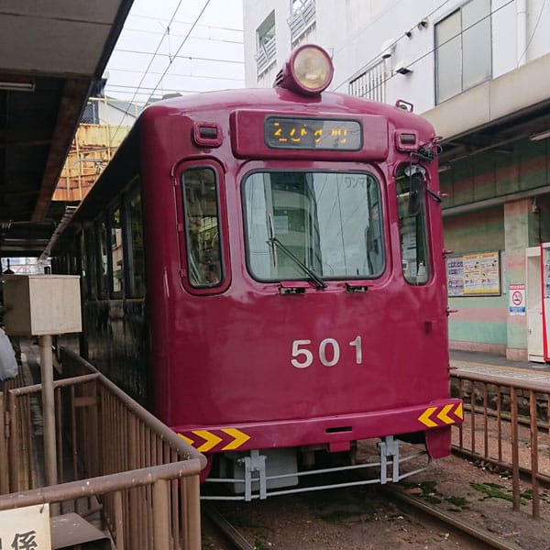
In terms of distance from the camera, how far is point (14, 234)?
1877cm

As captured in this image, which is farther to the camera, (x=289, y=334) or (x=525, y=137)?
(x=525, y=137)

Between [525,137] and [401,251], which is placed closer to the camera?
[401,251]

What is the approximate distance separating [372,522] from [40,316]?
9.39ft

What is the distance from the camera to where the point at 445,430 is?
4809 mm

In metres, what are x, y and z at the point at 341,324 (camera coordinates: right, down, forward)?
(0.47, 0.35, 4.45)

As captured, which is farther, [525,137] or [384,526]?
[525,137]

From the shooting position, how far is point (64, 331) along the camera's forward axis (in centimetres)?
353

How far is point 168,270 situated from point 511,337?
29.1ft

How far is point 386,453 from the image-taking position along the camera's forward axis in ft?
14.8

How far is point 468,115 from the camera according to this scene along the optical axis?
33.1 ft

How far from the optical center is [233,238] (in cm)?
432

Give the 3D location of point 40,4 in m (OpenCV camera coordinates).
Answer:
(-1.75, -2.02, 4.68)

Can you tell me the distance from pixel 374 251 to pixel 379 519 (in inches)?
79.5

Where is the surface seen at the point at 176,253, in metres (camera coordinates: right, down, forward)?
(-0.68, -0.15, 4.32)

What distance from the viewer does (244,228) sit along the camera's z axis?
436cm

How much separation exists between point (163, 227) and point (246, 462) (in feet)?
5.51

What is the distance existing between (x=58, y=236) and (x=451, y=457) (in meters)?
8.97

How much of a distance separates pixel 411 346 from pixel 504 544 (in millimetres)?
1435

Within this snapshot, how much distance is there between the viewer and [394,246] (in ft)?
15.3

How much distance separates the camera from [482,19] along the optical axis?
11422mm
